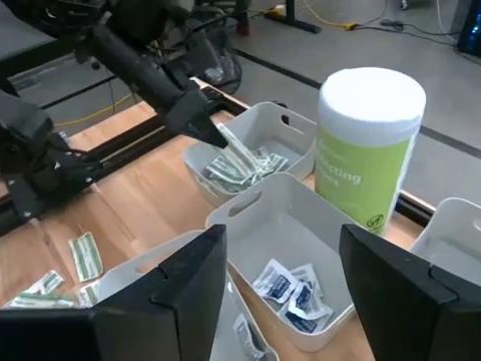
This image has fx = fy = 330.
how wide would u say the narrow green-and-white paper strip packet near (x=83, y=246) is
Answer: Roughly 3.4 cm.
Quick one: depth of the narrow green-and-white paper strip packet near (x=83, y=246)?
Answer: It's roughly 49.2 cm from the lens.
